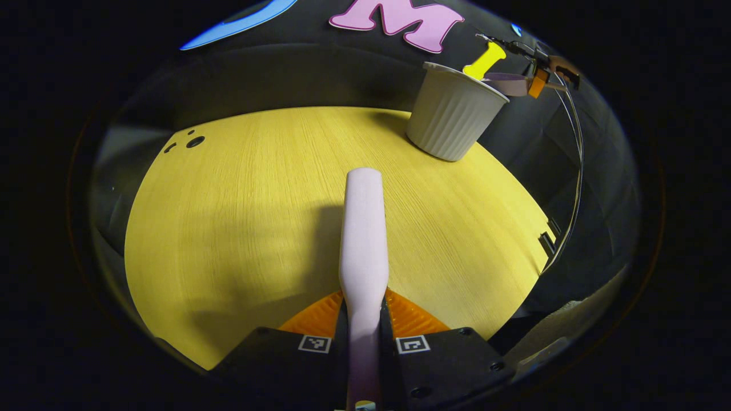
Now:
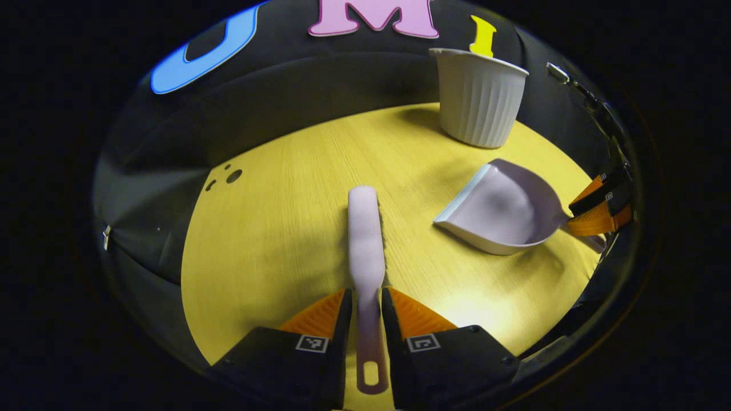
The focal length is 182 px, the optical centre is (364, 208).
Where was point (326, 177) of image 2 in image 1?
[290, 158]
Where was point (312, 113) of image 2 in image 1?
[289, 96]
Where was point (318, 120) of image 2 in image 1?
[292, 104]
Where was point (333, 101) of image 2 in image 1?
[314, 89]
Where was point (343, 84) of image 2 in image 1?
[330, 76]
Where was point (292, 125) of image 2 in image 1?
[266, 104]
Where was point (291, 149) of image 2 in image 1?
[259, 127]
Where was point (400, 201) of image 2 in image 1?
hidden
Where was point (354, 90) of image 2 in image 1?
[337, 83]
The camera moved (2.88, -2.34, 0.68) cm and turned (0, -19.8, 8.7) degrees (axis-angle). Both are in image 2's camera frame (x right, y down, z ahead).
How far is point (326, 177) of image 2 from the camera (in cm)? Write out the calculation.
Match in image 1: (290, 158)
Lens distortion: too large to triangulate
Estimated depth ≈ 30.2 cm
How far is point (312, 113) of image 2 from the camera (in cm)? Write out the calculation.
Match in image 1: (289, 96)
Lens distortion: too large to triangulate
Estimated depth ≈ 39.1 cm
